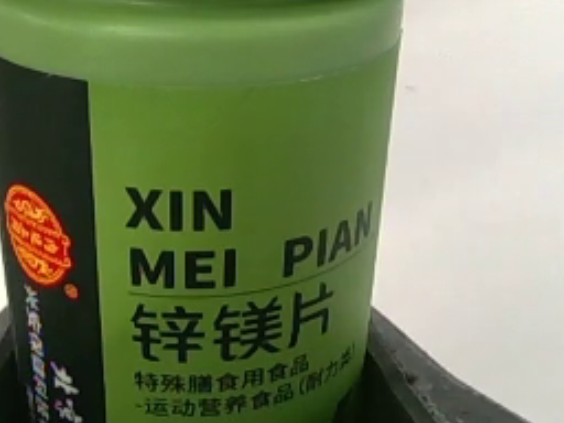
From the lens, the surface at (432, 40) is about 0.582 m away.
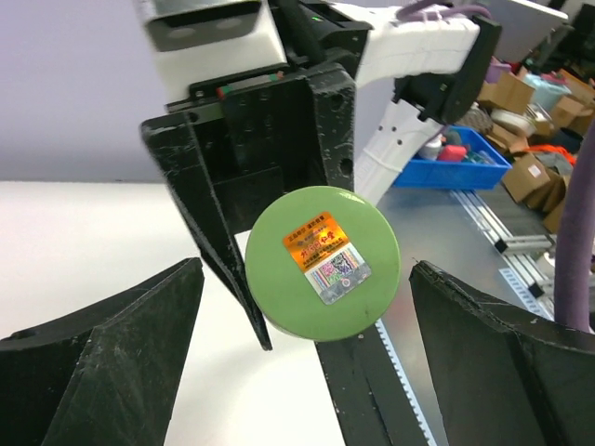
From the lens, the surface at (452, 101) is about 0.433 m away.
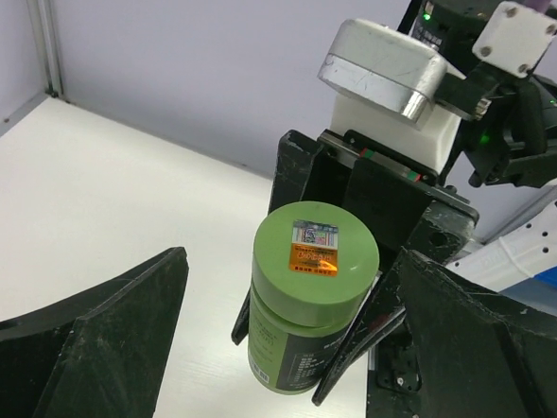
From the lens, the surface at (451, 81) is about 0.126 m away.
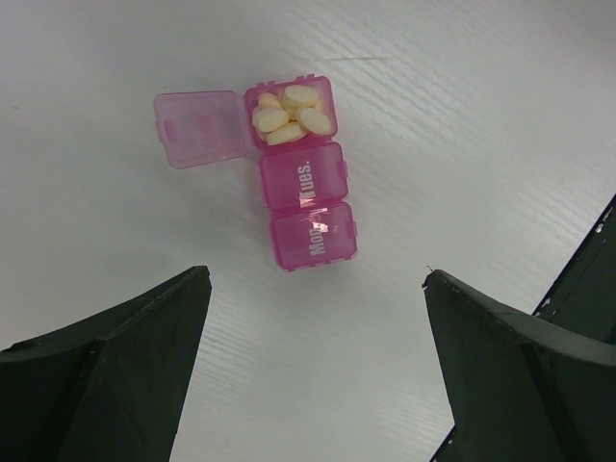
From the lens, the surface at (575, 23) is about 0.199 m away.
